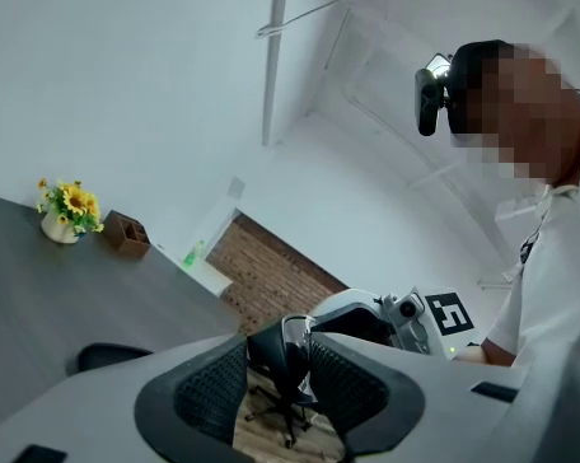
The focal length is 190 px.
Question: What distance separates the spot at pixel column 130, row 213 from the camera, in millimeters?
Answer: 799 millimeters.

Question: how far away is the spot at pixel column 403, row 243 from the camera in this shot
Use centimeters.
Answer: 229.9 centimeters.

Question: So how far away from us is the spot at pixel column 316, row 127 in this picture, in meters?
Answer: 2.342 meters.

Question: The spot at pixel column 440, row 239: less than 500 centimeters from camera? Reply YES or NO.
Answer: YES.

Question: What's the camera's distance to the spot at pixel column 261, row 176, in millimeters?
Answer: 2116 millimeters.

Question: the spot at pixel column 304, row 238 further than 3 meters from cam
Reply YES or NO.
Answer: NO.

